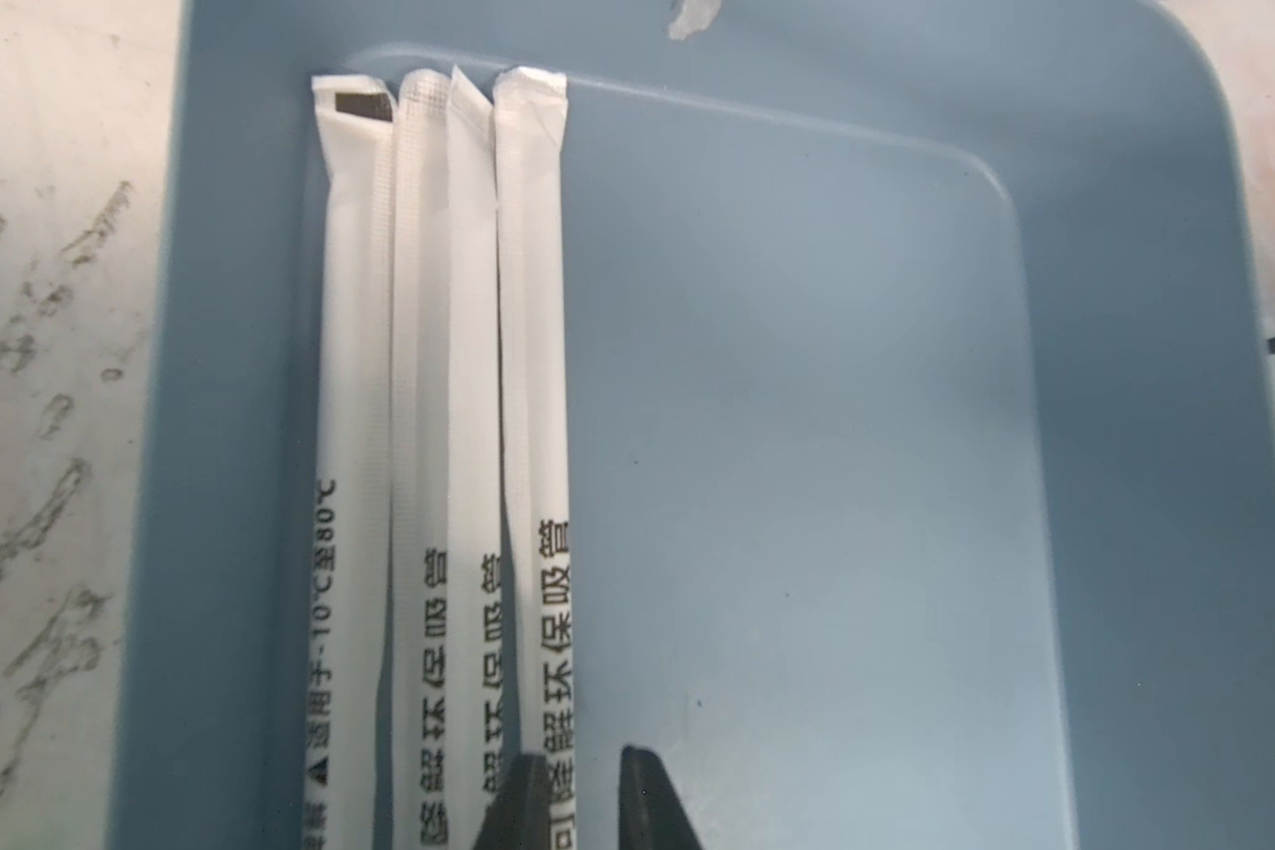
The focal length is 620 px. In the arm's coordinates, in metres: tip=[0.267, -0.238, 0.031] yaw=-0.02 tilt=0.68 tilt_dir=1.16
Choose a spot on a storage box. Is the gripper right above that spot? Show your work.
Storage box: pixel (1135, 313)
Where the gripper would land: (560, 733)
Gap right in the image ≈ 0.125 m
Gap up in the image ≈ 0.075 m
Image right, in the arm's axes = (cos(yaw), sin(yaw)) = (cos(-0.02), sin(-0.02)) = (1.000, -0.020)
Image up, in the arm's axes = (-sin(yaw), cos(yaw)) = (0.020, 1.000)
Move = gap right * image right + gap up * image up = 0.125 * (1.000, -0.020) + 0.075 * (0.020, 1.000) = (0.127, 0.072) m
Goal = tip + move = (0.267, -0.238) + (0.127, 0.072) = (0.394, -0.166) m
Length of the move = sqrt(0.127^2 + 0.072^2) = 0.146 m
Lined up (within 0.02 m)? 0.146 >= 0.02, so no
